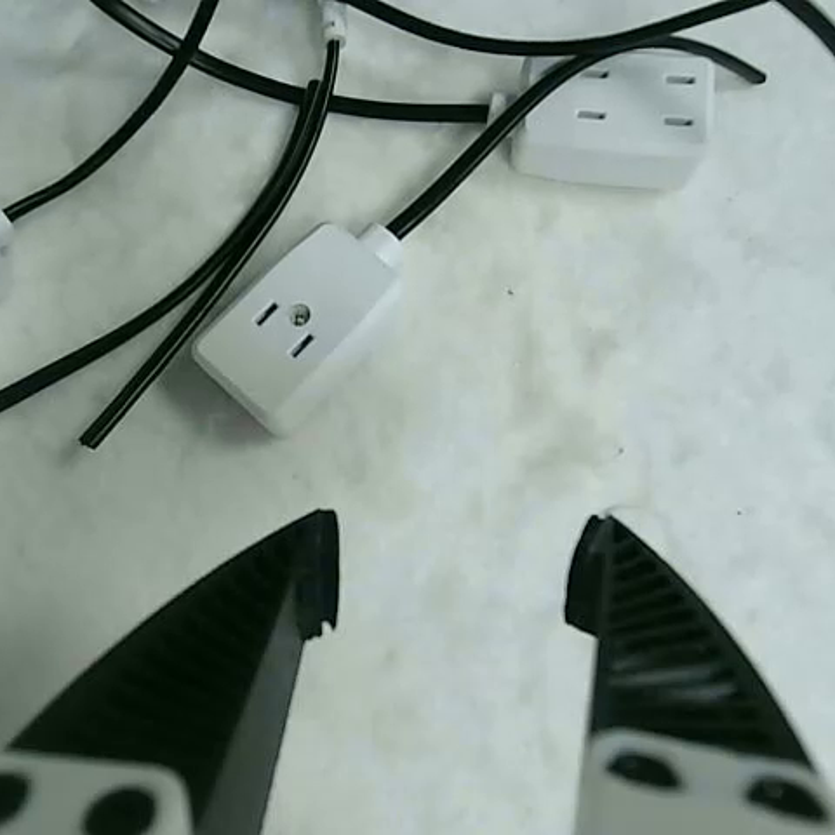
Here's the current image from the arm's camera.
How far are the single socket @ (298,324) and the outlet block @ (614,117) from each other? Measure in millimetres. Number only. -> 96
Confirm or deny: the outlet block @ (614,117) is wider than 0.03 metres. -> Yes.
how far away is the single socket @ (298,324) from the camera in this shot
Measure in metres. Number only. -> 0.189
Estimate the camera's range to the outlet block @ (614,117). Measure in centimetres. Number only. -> 19.8
